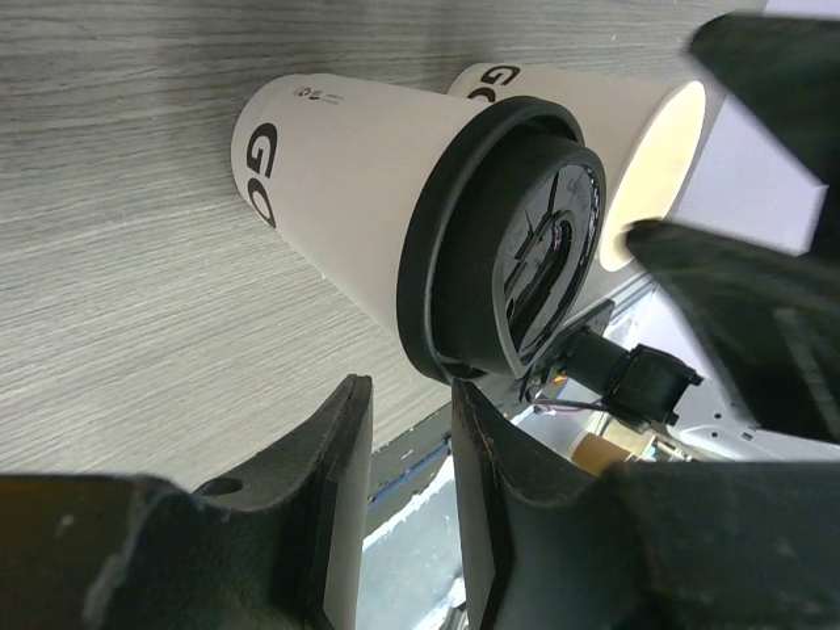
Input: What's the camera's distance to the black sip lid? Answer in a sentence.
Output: From the viewpoint of this photo, the black sip lid is 4.9 inches away.
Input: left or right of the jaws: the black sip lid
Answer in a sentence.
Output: With the gripper as reference, the black sip lid sits to the right.
